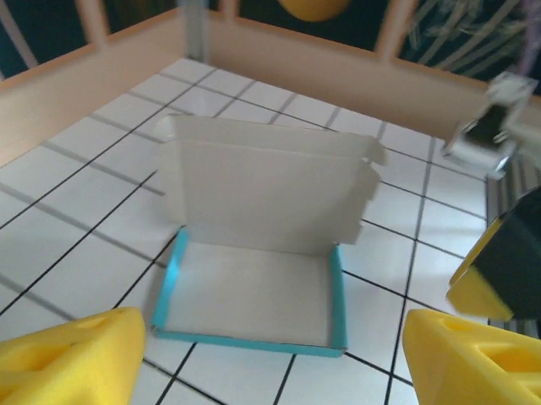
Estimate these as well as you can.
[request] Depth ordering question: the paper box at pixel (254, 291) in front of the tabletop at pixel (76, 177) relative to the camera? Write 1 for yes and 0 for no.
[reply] 1
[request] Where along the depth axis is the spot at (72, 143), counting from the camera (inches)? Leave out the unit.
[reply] 21.7
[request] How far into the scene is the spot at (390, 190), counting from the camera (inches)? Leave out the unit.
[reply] 21.5
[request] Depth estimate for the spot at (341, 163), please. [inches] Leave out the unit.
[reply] 13.4
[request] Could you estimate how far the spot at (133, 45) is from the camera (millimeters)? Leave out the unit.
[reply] 648
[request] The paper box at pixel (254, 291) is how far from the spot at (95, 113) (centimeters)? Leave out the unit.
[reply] 46.1
